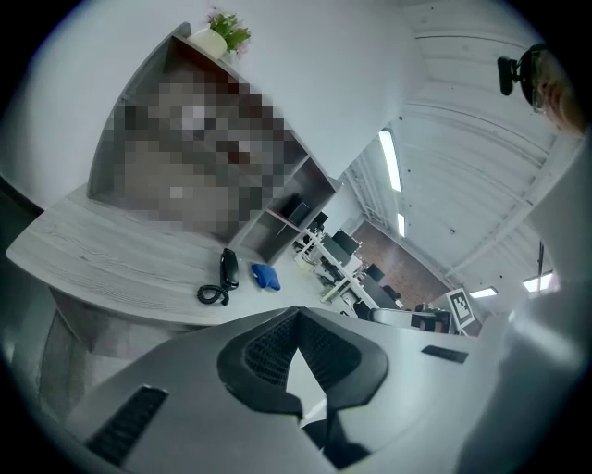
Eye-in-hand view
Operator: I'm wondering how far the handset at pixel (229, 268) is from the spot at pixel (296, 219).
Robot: About 406 millimetres.
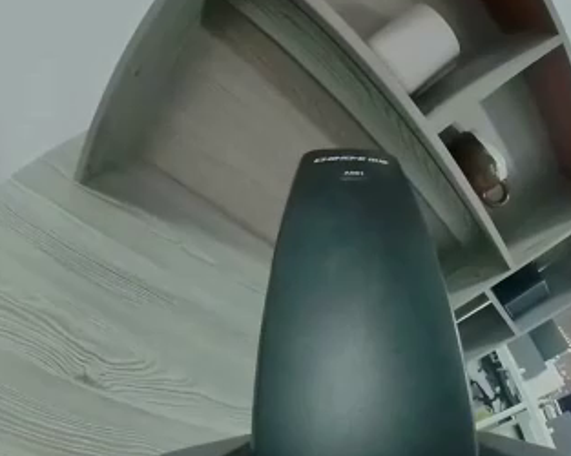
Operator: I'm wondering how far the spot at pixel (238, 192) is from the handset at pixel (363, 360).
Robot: About 478 millimetres.
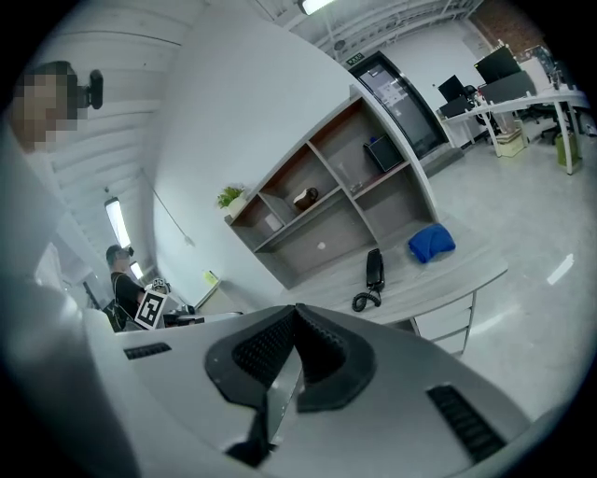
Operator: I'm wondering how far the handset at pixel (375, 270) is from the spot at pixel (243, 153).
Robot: About 878 millimetres.
